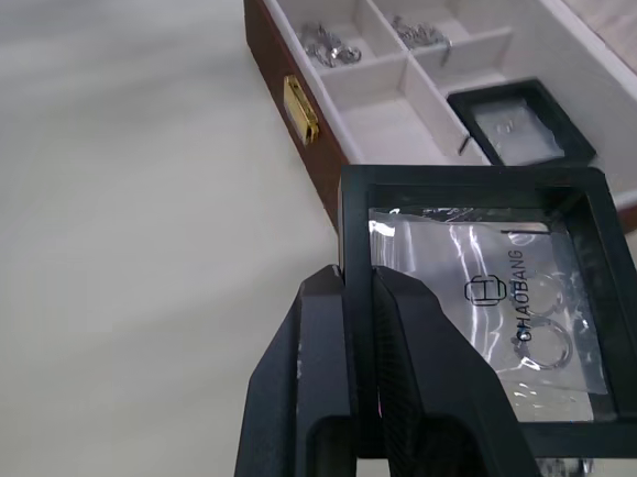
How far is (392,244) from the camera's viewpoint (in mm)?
114

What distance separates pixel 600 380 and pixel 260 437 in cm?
8.4

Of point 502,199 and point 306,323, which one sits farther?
point 502,199

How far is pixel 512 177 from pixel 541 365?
1.88 inches

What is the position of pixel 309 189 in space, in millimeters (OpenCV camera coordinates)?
(-5, -28, 253)

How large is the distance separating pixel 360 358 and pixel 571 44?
0.840 feet

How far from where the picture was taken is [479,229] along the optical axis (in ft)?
0.382

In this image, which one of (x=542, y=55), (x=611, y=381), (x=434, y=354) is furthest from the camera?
(x=542, y=55)

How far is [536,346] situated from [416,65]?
213 millimetres

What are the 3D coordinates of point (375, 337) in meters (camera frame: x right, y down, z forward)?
(0.012, 0.022, 0.093)

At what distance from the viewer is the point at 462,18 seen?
32.4cm

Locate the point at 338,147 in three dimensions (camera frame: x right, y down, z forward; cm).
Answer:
(0.9, -4.3, 20.4)

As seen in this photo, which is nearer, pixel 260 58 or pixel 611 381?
pixel 611 381

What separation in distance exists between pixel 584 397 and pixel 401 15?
0.990ft

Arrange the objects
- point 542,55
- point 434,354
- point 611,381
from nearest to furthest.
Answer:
point 434,354 → point 611,381 → point 542,55

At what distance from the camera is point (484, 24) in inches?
12.09

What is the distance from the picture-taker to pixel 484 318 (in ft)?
0.347

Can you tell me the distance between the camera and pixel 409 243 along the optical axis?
114mm

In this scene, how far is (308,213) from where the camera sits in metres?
0.244

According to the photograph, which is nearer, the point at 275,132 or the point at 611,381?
the point at 611,381

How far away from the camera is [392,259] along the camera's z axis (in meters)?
0.112

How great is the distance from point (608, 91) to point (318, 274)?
23.4cm

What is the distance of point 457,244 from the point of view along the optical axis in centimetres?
11.4
